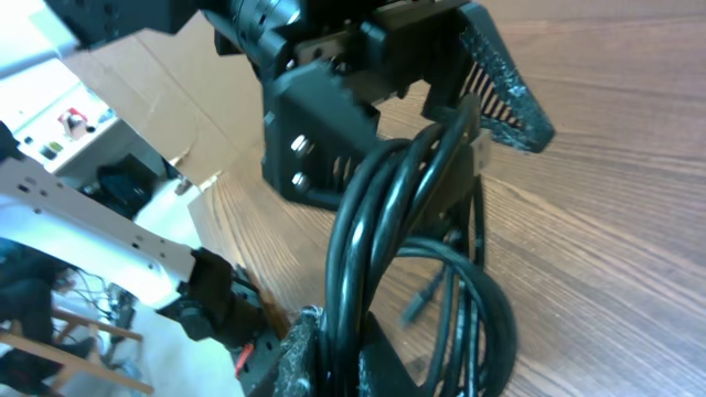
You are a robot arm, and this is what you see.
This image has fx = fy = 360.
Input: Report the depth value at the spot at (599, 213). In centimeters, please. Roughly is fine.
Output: Roughly 40 cm.
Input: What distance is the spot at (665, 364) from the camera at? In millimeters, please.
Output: Roughly 291 mm.
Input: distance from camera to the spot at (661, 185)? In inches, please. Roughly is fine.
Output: Roughly 15 in.
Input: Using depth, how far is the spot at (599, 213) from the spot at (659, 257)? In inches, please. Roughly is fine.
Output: Roughly 3 in.
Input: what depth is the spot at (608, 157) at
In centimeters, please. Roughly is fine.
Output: Roughly 44 cm.
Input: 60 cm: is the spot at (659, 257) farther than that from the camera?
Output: No.
